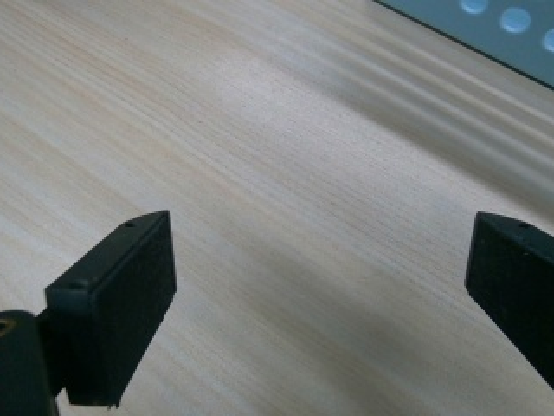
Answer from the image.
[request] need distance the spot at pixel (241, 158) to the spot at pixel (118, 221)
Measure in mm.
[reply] Around 52 mm.
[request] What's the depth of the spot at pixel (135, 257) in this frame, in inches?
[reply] Roughly 3.0 in from the viewpoint.
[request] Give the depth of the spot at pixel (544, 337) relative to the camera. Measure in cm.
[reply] Roughly 7.1 cm from the viewpoint.
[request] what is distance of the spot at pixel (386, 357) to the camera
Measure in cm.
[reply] About 12.2 cm from the camera.
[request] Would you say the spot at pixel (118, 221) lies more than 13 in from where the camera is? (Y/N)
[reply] N.
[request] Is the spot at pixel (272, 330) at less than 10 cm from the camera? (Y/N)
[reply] N.
